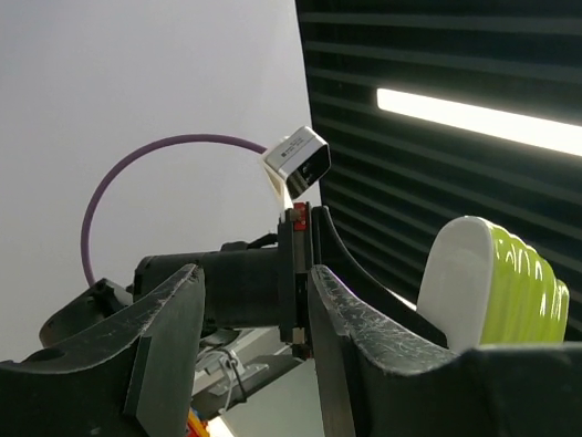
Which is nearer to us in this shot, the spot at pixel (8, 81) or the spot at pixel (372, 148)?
spot at pixel (8, 81)
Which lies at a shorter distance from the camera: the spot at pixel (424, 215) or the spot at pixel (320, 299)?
spot at pixel (320, 299)
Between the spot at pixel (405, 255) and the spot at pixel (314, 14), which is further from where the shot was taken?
spot at pixel (405, 255)
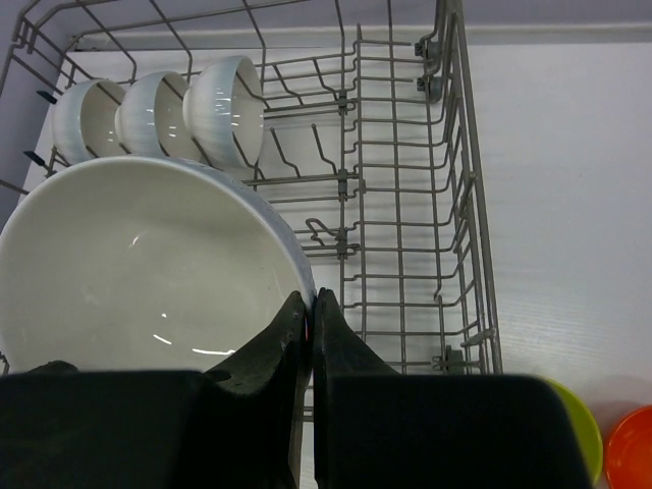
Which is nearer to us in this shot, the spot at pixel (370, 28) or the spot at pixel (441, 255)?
spot at pixel (441, 255)
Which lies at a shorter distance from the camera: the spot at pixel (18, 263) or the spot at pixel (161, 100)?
spot at pixel (18, 263)
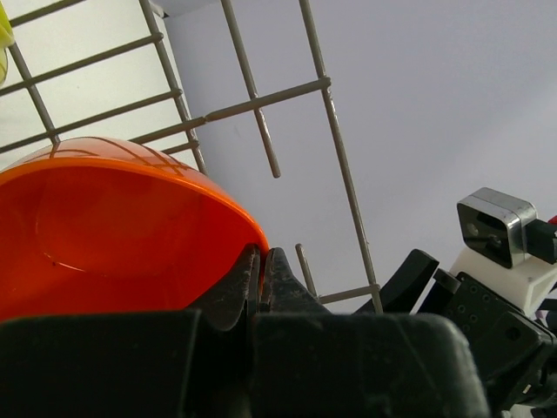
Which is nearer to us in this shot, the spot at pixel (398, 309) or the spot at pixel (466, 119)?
spot at pixel (398, 309)
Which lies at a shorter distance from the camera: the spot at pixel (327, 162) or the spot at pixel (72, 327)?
spot at pixel (72, 327)
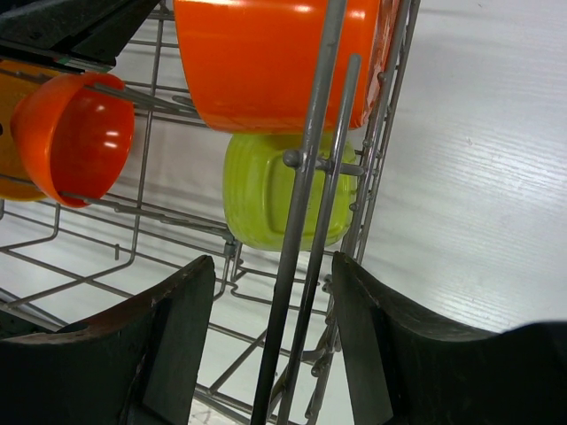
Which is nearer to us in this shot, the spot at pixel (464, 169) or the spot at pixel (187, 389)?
spot at pixel (187, 389)
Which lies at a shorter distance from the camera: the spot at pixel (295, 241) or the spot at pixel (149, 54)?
spot at pixel (295, 241)
